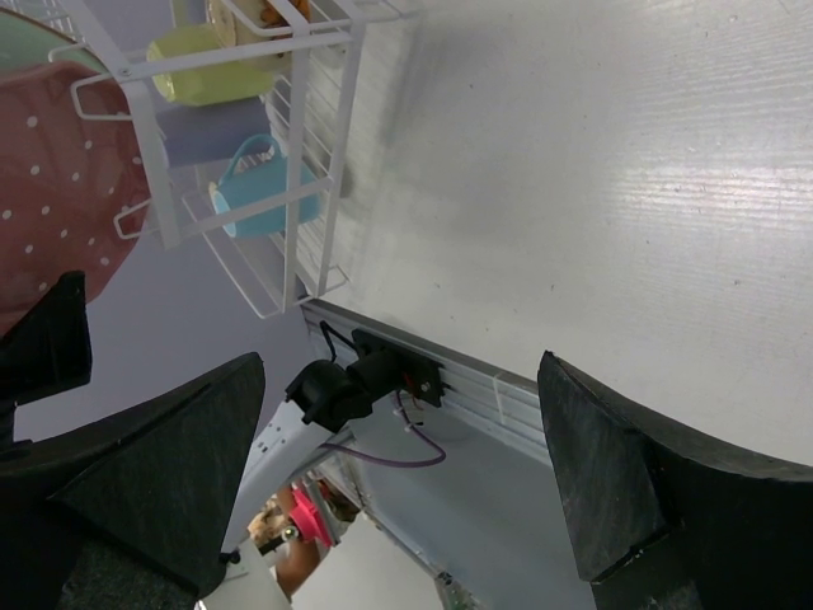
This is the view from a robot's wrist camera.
[request] Robot, how far forward along the approach axis is the pink white-dotted plate at (71, 170) from your fingertips?
[reply] 217 millimetres from the fingertips.
[request] Is the tool tip left of the pink white-dotted plate at (71, 170)? True or false?
[reply] False.
